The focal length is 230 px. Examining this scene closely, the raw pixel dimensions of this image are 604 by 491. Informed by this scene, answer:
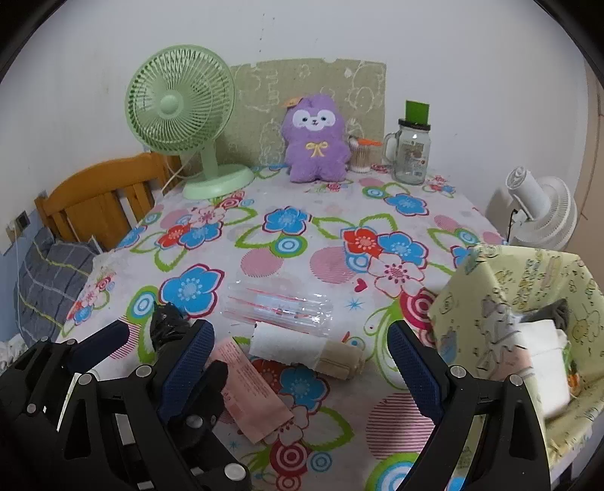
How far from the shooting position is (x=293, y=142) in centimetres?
44.1

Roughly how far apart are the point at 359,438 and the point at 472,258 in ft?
0.492

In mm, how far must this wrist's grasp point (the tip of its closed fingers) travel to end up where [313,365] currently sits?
58

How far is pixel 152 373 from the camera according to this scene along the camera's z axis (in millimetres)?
65

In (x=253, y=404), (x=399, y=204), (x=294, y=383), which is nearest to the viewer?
(x=253, y=404)

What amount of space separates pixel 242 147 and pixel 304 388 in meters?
0.571

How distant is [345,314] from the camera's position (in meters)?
0.216

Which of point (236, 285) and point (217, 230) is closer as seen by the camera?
point (236, 285)

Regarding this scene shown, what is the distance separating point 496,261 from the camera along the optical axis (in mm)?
129

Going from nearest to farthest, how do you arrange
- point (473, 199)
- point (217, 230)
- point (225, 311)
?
1. point (225, 311)
2. point (217, 230)
3. point (473, 199)

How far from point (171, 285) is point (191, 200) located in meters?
0.255

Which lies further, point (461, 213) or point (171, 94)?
point (461, 213)

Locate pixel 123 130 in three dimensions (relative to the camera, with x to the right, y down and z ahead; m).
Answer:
(-0.534, -0.389, 0.470)

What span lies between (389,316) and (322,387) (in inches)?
3.74

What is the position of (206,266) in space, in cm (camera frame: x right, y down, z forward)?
(-12.0, 0.9, 28.2)

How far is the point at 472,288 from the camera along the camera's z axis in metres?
0.123

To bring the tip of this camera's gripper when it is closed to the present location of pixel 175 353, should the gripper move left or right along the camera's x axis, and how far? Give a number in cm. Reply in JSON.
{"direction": "left", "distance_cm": 5.1}

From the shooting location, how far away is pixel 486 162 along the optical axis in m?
0.508

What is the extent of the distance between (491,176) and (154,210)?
3.178 feet

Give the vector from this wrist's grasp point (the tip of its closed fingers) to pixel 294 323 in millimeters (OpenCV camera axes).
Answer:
(-6, 23, 83)

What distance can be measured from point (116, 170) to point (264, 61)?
1.783ft

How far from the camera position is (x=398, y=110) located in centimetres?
46.3

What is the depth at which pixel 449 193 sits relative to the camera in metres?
0.424

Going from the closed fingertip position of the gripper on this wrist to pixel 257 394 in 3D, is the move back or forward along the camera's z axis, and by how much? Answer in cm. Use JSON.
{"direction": "forward", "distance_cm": 2.2}

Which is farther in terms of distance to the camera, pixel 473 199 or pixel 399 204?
pixel 473 199

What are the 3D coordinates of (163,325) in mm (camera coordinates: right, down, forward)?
(-122, 59, 176)

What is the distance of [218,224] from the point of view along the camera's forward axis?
35.9 centimetres
